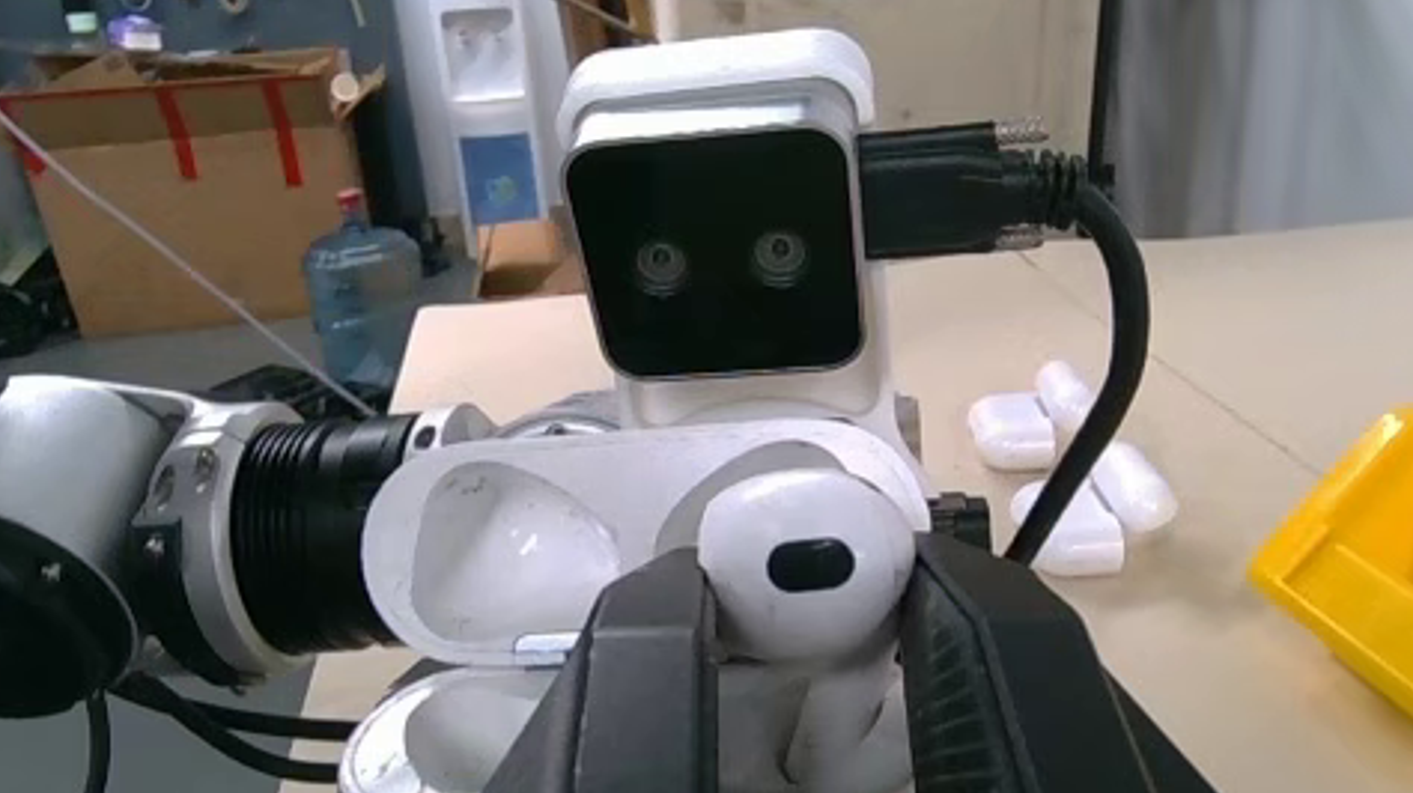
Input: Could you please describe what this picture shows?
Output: A black gripper holds a white earbud at an open white case, with robotic equipment, a pale table and a cluttered workshop behind it.
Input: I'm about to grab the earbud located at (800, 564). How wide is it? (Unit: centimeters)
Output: 1.8 cm
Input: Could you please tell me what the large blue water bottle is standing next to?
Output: The water bottle is next to a large cardboard box.
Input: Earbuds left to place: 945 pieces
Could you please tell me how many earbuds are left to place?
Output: There are 945 pieces left to place.
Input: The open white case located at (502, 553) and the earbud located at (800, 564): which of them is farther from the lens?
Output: the open white case
